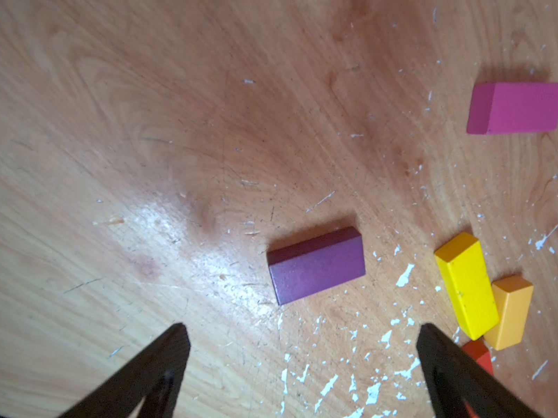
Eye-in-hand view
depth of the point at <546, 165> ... 16.5 centimeters
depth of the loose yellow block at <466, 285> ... 16.6 centimeters
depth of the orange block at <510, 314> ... 18.6 centimeters
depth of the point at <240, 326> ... 16.0 centimeters
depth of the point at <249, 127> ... 12.4 centimeters
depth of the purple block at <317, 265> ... 13.9 centimeters
